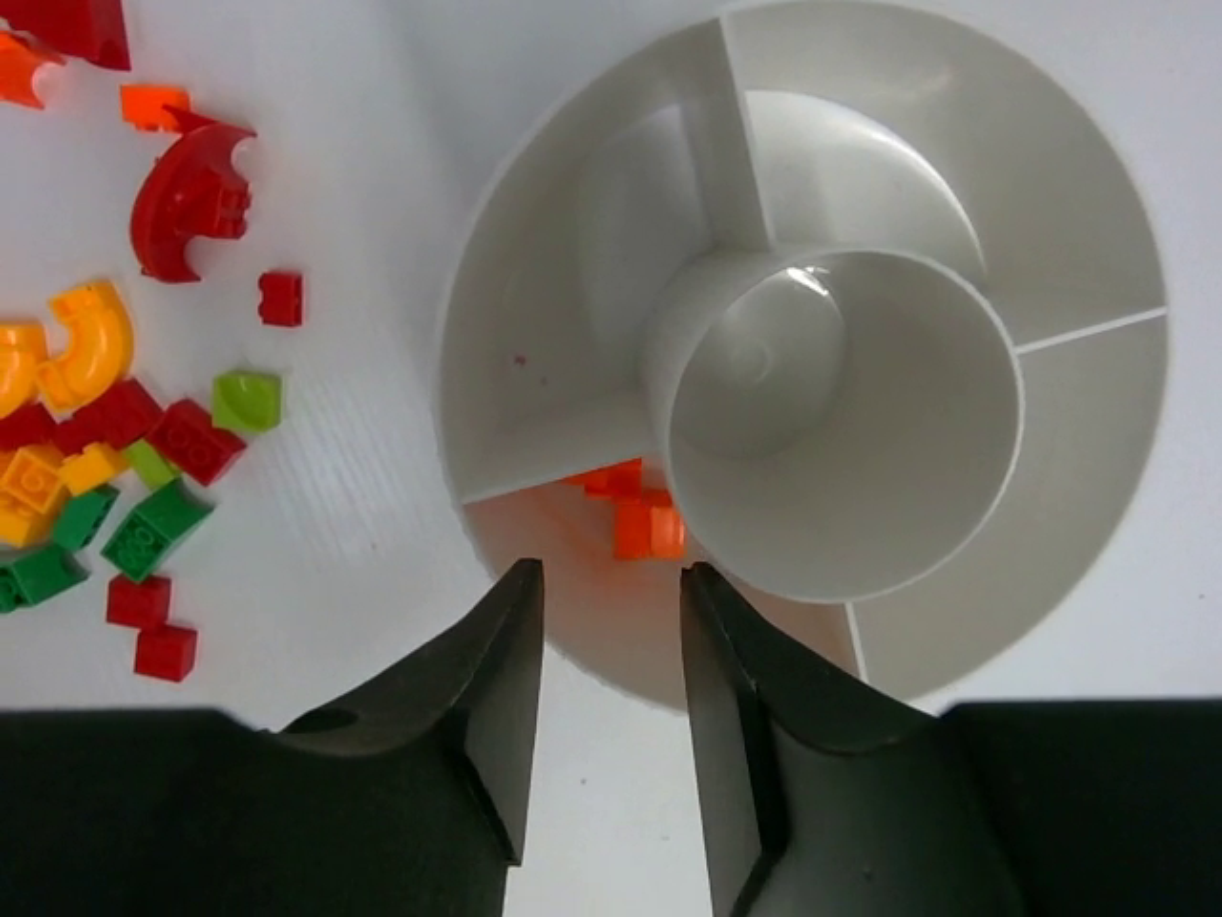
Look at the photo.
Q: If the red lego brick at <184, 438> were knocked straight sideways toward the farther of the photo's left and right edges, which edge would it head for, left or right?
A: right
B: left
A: A
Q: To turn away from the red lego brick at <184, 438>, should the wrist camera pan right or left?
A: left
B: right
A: B
